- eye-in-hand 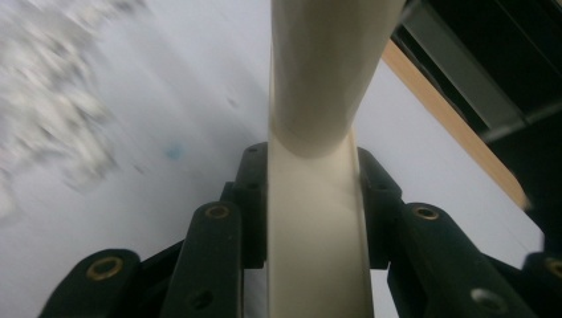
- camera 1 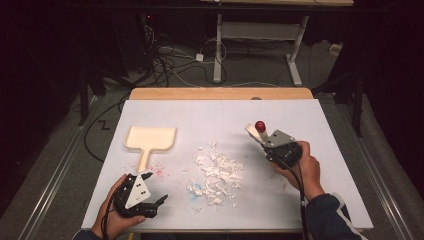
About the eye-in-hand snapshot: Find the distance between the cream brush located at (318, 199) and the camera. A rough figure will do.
0.08 metres.
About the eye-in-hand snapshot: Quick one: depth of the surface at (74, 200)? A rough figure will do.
0.14 metres.
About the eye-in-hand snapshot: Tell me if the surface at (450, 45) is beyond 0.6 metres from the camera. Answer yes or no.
Yes.
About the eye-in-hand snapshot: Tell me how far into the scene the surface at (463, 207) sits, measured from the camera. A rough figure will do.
0.30 metres.
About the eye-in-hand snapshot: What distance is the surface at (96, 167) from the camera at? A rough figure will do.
0.16 metres.
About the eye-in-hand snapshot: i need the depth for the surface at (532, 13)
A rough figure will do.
1.14 metres.
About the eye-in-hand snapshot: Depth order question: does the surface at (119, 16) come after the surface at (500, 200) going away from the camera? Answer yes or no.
No.
